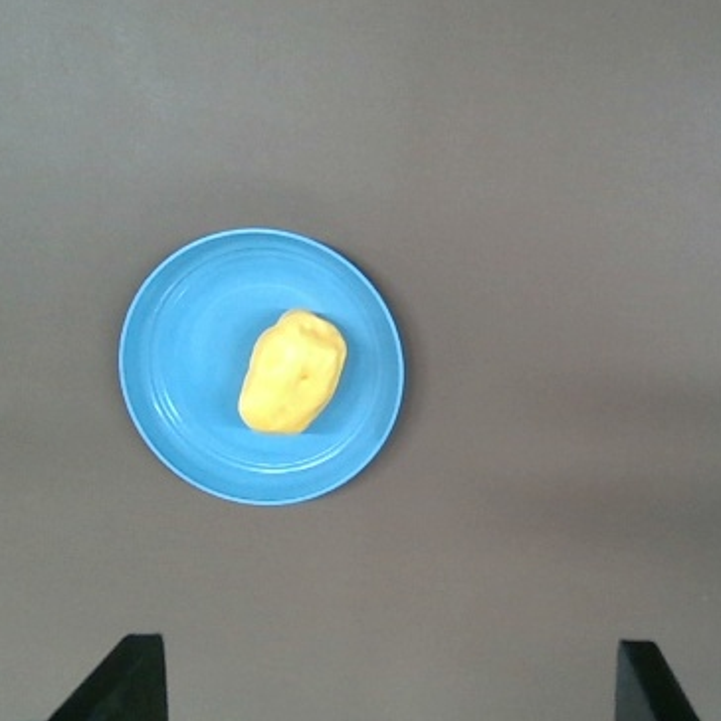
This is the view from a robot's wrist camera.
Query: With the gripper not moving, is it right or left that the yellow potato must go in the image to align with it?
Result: right
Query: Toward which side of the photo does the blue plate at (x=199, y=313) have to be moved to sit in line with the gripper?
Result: right
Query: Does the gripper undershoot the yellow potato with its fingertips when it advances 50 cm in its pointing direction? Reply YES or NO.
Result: NO.
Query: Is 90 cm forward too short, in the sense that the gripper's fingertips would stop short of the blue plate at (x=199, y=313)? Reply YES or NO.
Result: NO.
